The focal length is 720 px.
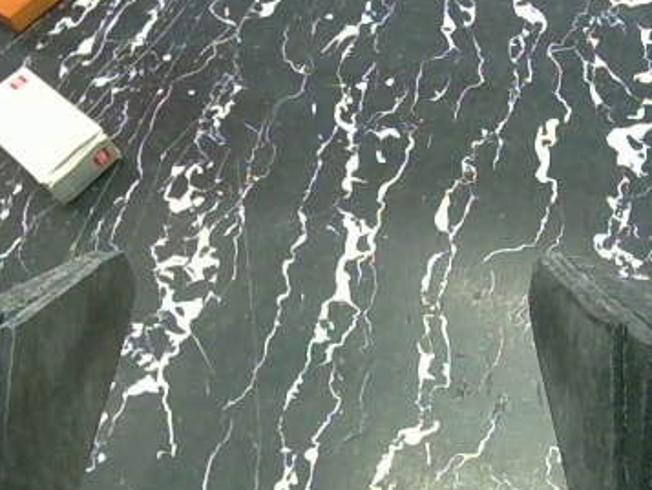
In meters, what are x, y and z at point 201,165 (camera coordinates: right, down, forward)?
(-0.088, -0.057, 0.516)

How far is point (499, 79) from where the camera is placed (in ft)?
1.647

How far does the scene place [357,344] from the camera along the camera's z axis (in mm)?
427

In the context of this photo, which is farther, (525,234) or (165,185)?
(165,185)

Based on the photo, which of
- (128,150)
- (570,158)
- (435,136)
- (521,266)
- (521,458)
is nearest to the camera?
(521,458)

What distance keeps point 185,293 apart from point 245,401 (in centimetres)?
8.5

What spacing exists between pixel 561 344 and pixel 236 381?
322 millimetres

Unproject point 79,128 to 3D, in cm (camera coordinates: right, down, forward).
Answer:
(-17.3, -8.2, 50.8)

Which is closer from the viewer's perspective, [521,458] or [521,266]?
[521,458]

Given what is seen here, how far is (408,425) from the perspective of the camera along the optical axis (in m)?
0.399

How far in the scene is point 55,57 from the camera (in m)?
0.606

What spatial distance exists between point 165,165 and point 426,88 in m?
0.197

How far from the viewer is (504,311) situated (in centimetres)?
41.8

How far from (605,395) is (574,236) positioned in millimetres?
343

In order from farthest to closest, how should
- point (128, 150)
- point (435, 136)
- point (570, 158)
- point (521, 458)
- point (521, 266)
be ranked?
point (128, 150)
point (435, 136)
point (570, 158)
point (521, 266)
point (521, 458)

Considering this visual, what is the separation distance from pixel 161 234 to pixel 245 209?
0.059 meters

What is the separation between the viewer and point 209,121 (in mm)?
535

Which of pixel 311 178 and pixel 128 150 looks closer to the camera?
pixel 311 178

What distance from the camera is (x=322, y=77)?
0.536m

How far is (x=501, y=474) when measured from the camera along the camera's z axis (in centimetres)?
37.7

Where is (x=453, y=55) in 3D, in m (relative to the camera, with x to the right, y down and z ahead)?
(0.095, -0.140, 0.521)

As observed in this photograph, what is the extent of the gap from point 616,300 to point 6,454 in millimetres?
91

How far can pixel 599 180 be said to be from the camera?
0.446 meters
